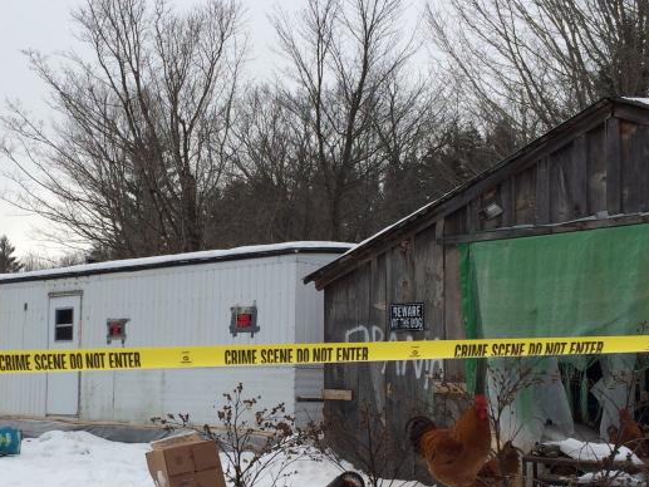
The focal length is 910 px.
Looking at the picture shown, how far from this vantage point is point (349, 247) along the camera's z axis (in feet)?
40.9

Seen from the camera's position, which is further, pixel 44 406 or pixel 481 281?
pixel 44 406

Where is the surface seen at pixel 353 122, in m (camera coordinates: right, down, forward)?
(0.81, -3.57, 27.61)

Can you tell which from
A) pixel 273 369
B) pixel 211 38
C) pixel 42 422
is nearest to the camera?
pixel 273 369

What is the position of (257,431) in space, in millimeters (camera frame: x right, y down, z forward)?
(-878, 2482, 11854)

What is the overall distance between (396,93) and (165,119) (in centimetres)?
685

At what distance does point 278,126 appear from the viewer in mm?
28937

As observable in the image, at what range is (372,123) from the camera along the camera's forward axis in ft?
90.9

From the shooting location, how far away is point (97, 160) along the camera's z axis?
2675 centimetres

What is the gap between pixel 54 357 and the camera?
23.9ft

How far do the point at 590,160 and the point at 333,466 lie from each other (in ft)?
14.4

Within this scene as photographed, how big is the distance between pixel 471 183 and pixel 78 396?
774 cm

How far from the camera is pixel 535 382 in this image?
8.86 meters

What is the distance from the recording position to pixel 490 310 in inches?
390

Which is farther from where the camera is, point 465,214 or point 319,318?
point 319,318

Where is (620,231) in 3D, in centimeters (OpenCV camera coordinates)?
(284, -10, 921)

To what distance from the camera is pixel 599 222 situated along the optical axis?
9331 millimetres

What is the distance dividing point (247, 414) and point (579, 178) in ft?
18.0

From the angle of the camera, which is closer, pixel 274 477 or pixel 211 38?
pixel 274 477

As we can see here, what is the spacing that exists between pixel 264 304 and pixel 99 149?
15.6 m

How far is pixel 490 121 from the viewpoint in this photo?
70.5ft

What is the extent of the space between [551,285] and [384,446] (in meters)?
2.63

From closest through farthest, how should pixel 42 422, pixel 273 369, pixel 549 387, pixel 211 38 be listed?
pixel 549 387 → pixel 273 369 → pixel 42 422 → pixel 211 38
